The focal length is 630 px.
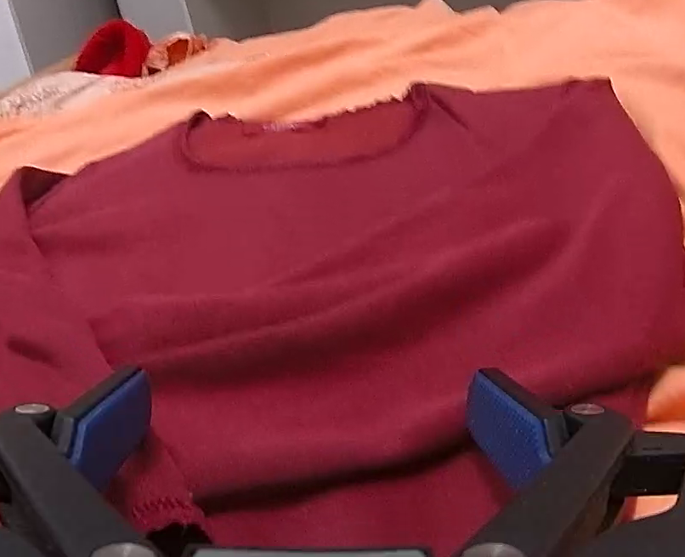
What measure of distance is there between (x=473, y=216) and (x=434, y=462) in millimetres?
122

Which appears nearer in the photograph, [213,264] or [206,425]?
[206,425]

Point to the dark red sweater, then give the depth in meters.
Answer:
(370, 264), 0.247 meters

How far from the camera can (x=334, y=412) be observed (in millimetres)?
187

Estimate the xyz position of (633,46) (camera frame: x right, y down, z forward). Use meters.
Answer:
(0.220, -0.167, 0.410)

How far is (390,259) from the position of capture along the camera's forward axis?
248mm

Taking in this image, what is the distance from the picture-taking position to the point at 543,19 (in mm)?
524

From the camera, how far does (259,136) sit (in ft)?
1.37

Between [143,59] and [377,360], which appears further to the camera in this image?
[143,59]

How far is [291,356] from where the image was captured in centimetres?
20.2

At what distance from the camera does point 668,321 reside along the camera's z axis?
0.18m

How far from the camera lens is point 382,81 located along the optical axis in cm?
49.6

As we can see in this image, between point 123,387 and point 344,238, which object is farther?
point 344,238

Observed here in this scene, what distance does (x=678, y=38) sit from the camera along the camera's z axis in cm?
40.6

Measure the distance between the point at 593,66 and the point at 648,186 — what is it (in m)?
0.21

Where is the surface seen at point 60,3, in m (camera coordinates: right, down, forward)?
(-1.043, -1.005, 2.003)

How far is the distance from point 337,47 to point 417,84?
0.736ft

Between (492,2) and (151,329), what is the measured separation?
2181 mm
